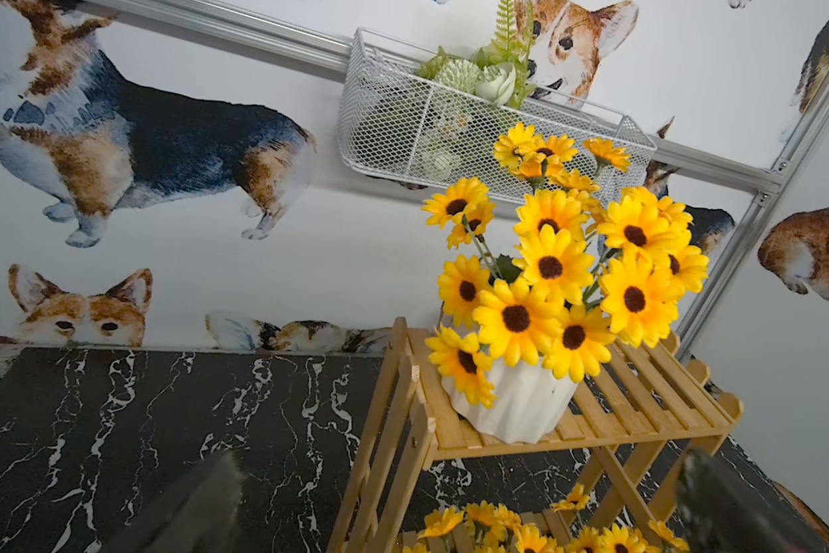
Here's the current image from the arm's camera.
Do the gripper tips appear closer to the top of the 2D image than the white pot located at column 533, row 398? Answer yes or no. No.
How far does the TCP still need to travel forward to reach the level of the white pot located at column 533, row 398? ~133 millimeters.
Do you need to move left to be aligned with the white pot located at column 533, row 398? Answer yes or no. No.
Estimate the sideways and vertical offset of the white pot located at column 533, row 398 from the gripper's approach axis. Right 45 millimeters; down 123 millimeters.
